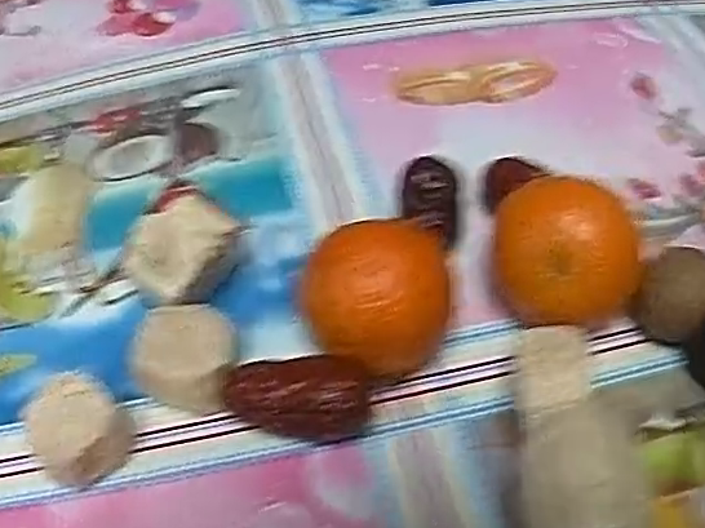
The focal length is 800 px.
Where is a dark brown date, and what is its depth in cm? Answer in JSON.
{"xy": [316, 399], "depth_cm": 15.6}
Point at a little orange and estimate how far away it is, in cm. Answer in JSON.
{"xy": [375, 283], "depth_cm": 15.6}
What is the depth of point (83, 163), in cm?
23.0
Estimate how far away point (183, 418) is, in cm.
17.0
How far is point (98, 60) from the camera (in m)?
0.270
